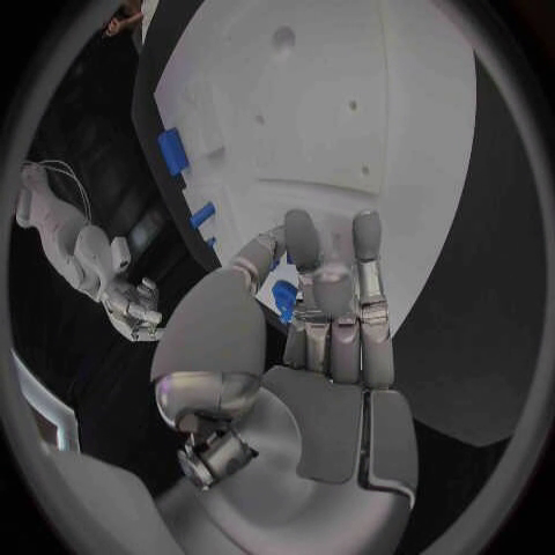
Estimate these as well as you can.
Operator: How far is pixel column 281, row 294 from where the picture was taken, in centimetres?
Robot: The depth is 21.8cm.
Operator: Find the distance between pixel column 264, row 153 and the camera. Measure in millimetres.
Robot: About 113mm.
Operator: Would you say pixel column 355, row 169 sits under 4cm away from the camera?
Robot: No.
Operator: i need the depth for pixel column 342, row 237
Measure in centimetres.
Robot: I'd estimate 11.2cm.
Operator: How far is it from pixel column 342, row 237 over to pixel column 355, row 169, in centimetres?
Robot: About 4.3cm, straight-line.
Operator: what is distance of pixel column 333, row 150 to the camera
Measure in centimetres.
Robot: Close to 8.1cm.
